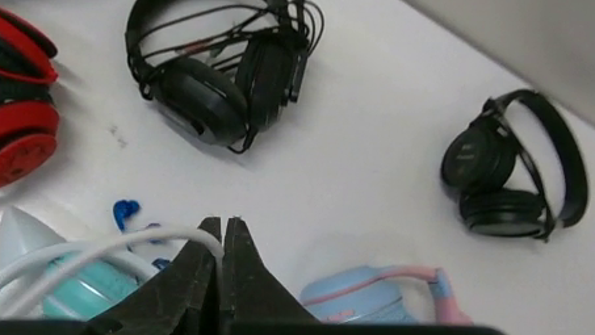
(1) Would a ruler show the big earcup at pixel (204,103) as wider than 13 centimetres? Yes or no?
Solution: no
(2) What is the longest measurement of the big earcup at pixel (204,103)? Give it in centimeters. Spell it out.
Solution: nine centimetres
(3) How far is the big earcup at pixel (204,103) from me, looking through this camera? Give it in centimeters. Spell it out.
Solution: forty-two centimetres
